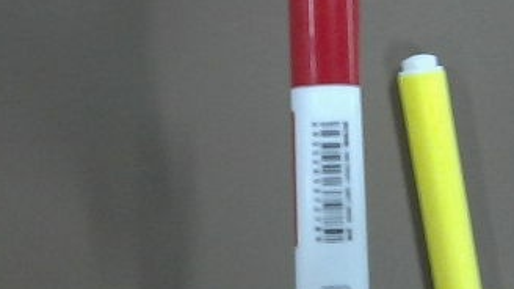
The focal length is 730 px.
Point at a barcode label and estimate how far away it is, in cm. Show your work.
Position in the image: (331, 135)
Edges: (329, 121), (333, 242)
Size in the image = √((333 - 329)² + (242 - 121)²) = 121 px
Actual size ≈ 2.3 cm
Depth = focal length × actual size / size in the image = 730 × 2.3 / 121 = 13.9 cm
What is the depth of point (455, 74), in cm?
26.3
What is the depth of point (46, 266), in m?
0.248
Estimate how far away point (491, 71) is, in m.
0.264
